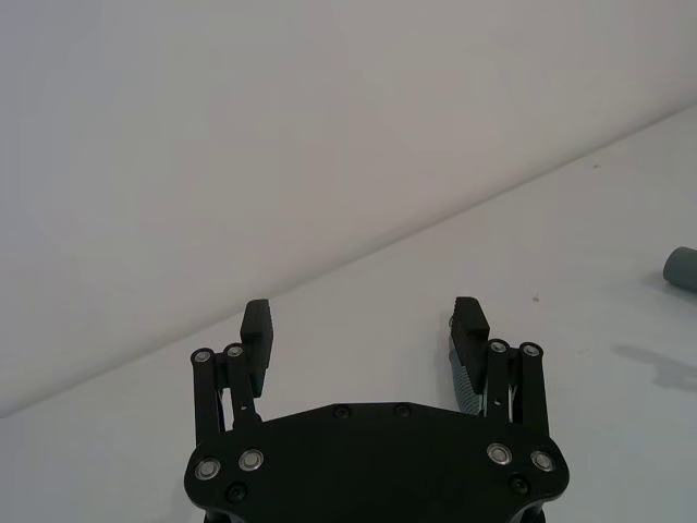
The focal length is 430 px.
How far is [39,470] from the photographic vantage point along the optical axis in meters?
0.275

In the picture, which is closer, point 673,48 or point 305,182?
point 305,182

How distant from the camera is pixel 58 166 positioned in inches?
11.24

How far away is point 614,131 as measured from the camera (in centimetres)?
60.7

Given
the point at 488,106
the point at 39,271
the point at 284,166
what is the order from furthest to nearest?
the point at 488,106, the point at 284,166, the point at 39,271

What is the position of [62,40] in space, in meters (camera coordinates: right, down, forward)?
(-0.174, -0.135, 0.259)

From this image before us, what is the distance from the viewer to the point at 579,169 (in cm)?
55.7

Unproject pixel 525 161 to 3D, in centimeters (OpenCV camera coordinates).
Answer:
(22.7, -12.9, 54.4)

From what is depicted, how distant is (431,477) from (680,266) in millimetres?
321

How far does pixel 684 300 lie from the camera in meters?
0.323

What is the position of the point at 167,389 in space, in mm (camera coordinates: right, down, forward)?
(-137, 96, 325)

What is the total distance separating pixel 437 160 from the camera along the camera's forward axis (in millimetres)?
466

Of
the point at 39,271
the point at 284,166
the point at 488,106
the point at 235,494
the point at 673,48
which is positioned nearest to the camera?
the point at 235,494

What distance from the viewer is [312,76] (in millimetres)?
351

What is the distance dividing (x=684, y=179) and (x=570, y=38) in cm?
21.1

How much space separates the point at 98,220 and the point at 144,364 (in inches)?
4.89

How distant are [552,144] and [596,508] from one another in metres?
0.469

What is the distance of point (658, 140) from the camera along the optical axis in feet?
1.996

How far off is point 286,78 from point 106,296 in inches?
8.87

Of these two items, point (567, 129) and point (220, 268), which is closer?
point (220, 268)

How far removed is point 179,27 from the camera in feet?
0.944

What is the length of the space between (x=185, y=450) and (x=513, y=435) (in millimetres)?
235

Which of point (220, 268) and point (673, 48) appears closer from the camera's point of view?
point (220, 268)
